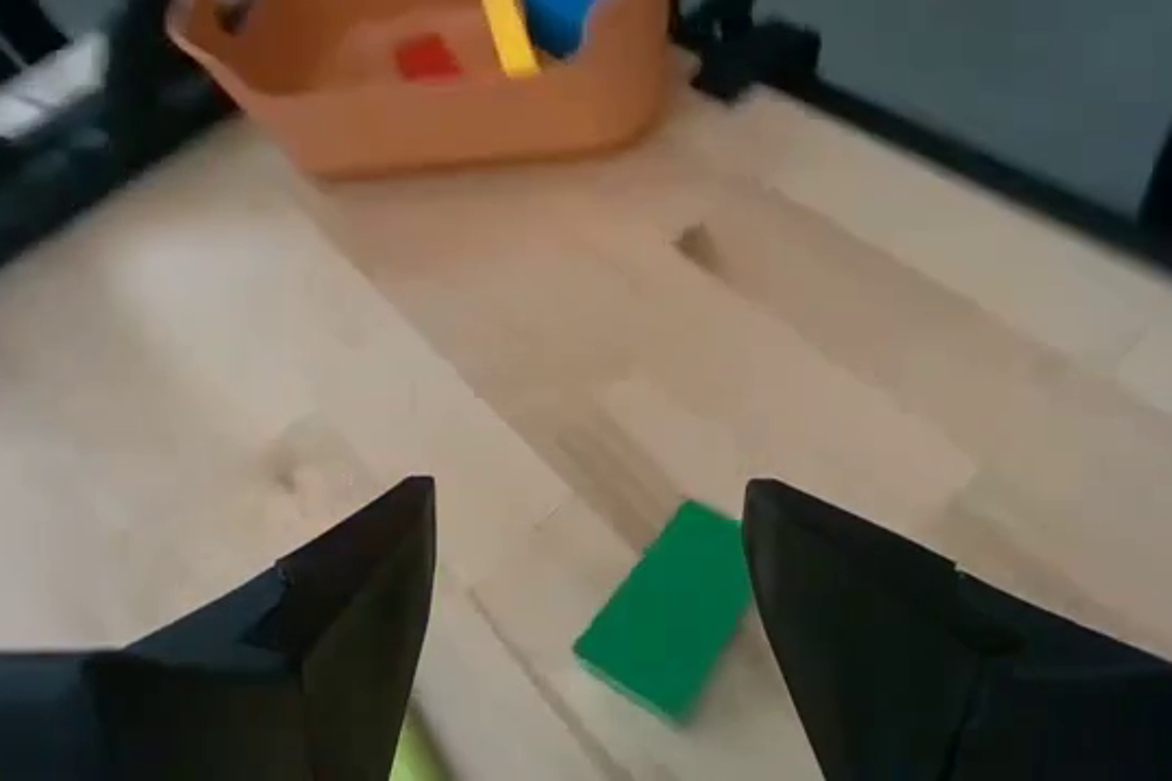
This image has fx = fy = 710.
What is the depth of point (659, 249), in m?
0.28
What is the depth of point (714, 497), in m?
0.22
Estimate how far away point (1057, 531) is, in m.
0.19
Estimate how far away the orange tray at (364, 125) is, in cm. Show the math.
Actual size ≈ 18.3 cm
Opposite edges: (222, 88), (666, 88)
Size in the image = 666 − 222 = 444 px
Distance from the camera = focal length × actual size / size in the image = 710 × 18.3 / 444 = 29.3 cm
